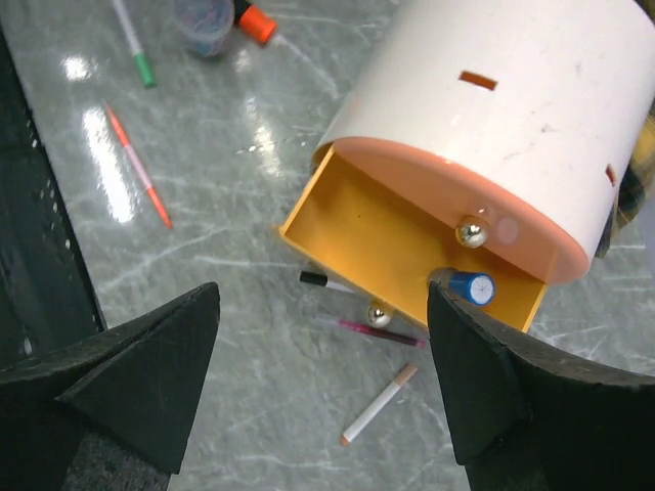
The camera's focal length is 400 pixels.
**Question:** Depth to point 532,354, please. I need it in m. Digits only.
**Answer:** 0.082

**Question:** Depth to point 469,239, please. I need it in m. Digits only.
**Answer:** 0.275

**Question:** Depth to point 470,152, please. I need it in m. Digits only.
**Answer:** 0.234

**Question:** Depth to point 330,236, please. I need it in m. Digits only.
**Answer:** 0.366

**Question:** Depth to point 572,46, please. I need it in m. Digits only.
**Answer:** 0.249

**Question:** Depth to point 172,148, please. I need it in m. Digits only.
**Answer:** 0.427

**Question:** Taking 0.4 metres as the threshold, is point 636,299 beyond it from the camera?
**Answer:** yes

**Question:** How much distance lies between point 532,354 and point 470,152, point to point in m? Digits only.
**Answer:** 0.175

